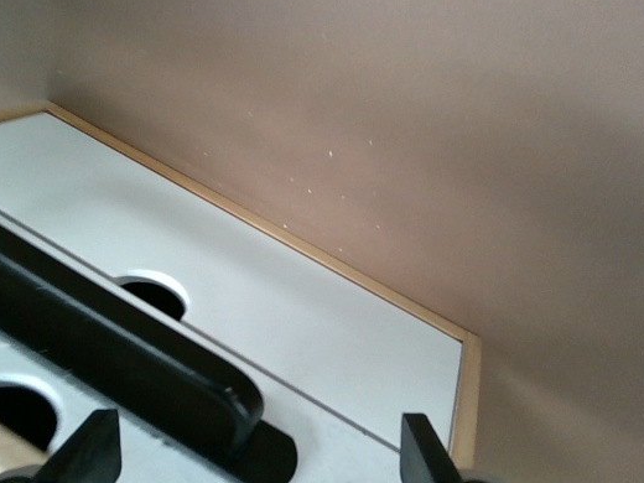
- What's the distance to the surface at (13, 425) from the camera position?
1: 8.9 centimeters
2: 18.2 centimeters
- 2
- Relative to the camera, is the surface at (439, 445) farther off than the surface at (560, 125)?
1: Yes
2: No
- 2
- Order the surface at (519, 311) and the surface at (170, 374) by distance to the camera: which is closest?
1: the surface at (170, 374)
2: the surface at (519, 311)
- 1
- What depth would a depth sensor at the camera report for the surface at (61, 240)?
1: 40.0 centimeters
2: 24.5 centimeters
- 2
